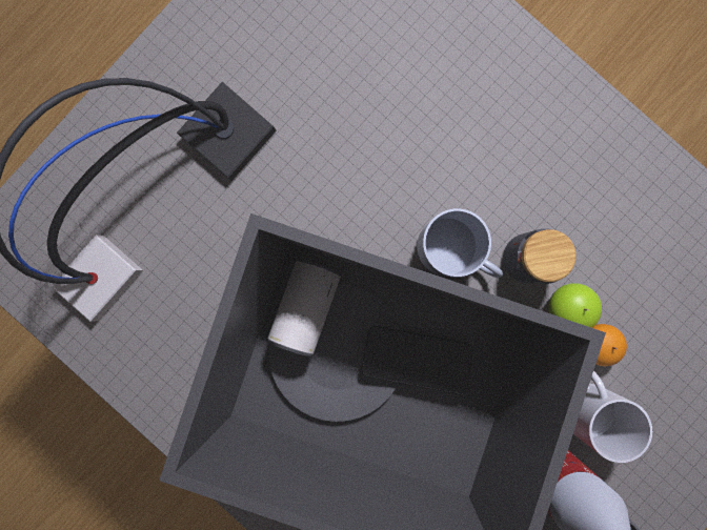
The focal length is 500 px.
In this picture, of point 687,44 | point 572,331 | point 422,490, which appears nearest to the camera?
point 572,331

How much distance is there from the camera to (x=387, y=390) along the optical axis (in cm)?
73.3

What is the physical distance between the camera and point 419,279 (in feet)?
1.756

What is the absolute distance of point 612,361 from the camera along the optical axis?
27.29 inches

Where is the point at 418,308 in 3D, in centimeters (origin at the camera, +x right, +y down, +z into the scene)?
(9.8, 6.5, 75.0)

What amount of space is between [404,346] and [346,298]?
11.0 centimetres

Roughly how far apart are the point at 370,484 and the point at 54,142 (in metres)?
0.684

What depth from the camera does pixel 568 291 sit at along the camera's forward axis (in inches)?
27.32

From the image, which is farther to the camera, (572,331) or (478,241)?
(478,241)

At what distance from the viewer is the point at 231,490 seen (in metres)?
0.540

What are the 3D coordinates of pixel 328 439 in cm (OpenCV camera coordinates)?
(-3.6, 25.9, 75.0)

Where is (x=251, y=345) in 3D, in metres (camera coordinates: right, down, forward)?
(-0.146, 0.116, 0.731)

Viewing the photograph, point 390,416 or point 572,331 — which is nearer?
point 572,331

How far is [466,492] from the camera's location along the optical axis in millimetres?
742

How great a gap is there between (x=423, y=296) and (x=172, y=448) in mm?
394

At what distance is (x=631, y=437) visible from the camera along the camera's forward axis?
67.8 cm

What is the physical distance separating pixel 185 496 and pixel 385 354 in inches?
48.45

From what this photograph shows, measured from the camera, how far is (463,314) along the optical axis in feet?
2.454

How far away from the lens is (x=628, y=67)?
160.3cm

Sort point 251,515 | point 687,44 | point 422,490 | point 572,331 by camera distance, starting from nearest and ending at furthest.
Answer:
point 572,331
point 422,490
point 251,515
point 687,44

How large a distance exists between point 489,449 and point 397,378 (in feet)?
0.561

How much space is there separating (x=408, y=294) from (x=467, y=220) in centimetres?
14.0
